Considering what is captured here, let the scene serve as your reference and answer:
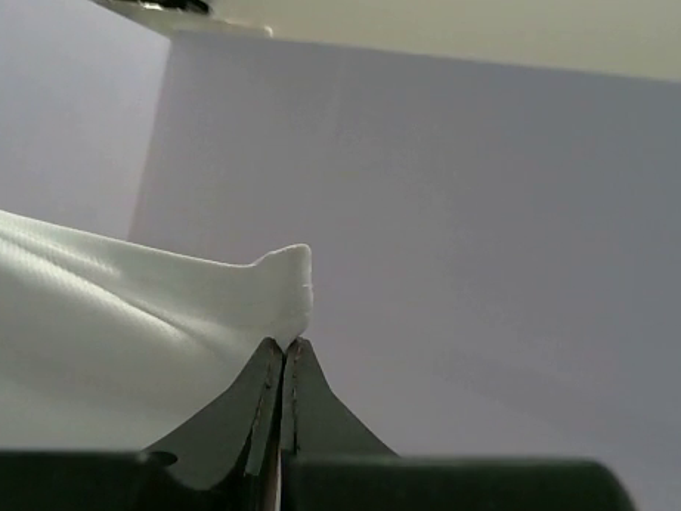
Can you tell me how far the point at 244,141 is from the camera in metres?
0.702

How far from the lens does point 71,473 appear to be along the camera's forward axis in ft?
0.104

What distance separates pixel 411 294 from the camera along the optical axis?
1.941 ft

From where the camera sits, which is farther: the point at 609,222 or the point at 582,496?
the point at 609,222

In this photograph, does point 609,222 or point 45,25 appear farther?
point 45,25

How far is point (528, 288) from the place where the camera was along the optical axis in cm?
54.2

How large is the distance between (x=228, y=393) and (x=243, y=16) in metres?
1.029

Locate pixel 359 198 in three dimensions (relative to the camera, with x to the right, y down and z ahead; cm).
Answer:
(2.0, -6.0, 62.8)

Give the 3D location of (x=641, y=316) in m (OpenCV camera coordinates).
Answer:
(0.255, 0.053, 0.498)

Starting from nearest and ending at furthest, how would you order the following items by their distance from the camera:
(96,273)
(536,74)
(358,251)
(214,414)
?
(214,414) → (96,273) → (536,74) → (358,251)

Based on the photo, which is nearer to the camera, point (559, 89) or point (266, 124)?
point (559, 89)

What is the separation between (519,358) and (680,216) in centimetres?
17.9

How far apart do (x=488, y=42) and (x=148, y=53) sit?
45.8 centimetres

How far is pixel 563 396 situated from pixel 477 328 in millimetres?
96

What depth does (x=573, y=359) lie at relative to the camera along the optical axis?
1.699 ft

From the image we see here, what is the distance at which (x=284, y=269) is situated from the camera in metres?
0.153

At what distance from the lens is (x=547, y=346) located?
0.529 meters

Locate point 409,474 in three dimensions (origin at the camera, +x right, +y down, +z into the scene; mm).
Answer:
(4, 13, 33)

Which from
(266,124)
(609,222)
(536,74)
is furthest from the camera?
(266,124)

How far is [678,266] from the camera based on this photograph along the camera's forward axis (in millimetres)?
490

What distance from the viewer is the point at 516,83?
563mm

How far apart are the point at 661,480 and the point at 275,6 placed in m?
0.877

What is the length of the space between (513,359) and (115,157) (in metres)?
0.544
